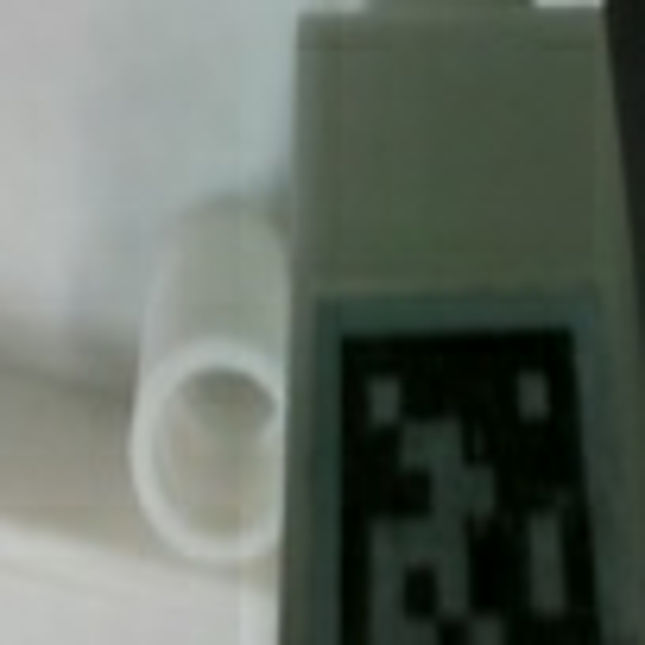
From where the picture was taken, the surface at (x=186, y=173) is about 19.4 cm away.
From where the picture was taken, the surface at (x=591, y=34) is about 8.5 cm away.
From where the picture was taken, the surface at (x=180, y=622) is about 19.6 cm away.
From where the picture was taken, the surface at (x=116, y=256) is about 19.9 cm away.
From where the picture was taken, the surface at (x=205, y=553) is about 18.8 cm away.
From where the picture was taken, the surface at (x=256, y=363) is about 17.4 cm away.
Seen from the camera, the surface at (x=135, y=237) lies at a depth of 19.8 cm.
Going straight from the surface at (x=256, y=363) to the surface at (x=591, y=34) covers 9.7 cm.
